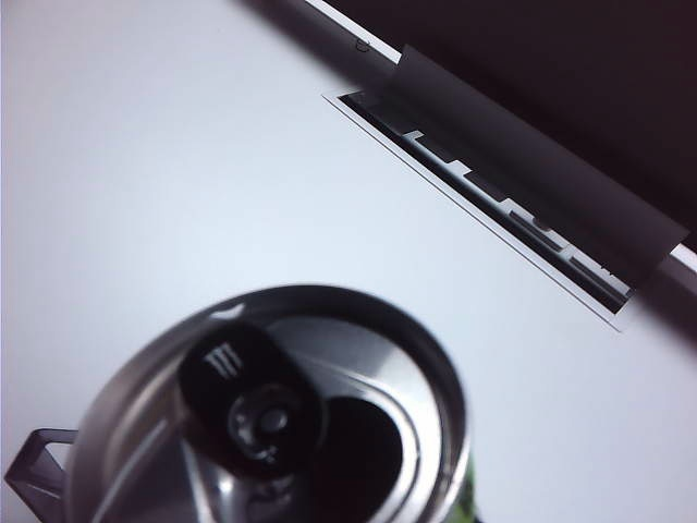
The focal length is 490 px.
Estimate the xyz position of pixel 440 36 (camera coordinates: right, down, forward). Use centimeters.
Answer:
(9.9, -25.9, 57.7)

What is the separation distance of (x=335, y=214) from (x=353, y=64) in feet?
0.981

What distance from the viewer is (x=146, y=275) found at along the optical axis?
13.40 inches

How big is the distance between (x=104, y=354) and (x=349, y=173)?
0.891 ft

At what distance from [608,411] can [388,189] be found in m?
0.261

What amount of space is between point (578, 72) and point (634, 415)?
1.042 feet

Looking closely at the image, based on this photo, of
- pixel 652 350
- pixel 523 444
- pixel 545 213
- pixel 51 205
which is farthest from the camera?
pixel 545 213

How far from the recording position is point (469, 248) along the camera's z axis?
444mm

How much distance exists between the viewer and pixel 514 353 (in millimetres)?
373

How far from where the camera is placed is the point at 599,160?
1.647 ft

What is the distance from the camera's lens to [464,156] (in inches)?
21.70

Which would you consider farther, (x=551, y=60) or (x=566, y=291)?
(x=551, y=60)

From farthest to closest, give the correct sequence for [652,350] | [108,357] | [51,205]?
[652,350], [51,205], [108,357]

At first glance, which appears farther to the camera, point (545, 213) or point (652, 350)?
point (545, 213)

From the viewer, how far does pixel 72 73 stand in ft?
1.579

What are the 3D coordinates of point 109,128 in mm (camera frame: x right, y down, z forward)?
(-216, -116, 439)

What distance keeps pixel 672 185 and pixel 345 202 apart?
0.999ft

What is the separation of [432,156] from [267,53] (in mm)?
247

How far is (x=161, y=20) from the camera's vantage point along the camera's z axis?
60.0 cm

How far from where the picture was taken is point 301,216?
41.9 centimetres

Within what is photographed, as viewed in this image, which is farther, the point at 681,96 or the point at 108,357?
the point at 681,96

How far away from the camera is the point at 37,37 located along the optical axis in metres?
0.510

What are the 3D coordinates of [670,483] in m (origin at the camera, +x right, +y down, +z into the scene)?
(0.209, 0.148, 0.328)
